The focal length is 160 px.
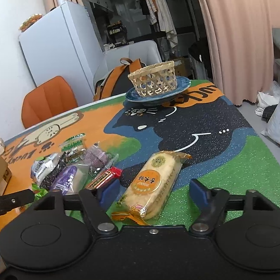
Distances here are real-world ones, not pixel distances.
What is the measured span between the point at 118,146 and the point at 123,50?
2.662ft

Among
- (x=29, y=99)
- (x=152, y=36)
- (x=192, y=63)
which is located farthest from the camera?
(x=152, y=36)

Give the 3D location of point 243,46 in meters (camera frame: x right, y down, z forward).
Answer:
(0.954, -0.898, 1.102)

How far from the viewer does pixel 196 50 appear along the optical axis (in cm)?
139.7

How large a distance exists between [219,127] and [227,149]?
5.3 cm

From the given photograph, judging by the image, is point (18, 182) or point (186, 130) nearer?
point (186, 130)

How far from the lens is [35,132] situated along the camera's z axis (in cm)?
53.6

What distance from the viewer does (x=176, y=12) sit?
224.2cm

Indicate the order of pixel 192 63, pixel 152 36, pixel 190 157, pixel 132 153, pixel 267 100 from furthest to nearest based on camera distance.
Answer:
1. pixel 152 36
2. pixel 192 63
3. pixel 267 100
4. pixel 132 153
5. pixel 190 157

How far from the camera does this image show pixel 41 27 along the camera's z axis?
810mm

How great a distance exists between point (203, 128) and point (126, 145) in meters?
0.13

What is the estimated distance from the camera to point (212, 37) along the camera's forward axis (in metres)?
1.11

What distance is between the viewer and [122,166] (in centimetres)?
22.3

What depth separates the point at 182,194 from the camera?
15.7 centimetres

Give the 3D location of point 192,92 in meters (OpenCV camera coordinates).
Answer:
(0.124, -0.115, 0.362)

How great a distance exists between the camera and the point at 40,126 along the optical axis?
572mm

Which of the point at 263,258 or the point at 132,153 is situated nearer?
the point at 263,258

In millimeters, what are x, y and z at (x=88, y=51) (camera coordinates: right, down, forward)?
(-400, -662, 1043)

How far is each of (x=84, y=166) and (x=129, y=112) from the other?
195mm

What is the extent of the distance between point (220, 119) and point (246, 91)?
1.59 m

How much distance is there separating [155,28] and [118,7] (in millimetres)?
906

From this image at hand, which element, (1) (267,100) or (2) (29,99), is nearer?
(2) (29,99)

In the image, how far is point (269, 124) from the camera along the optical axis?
0.97 m
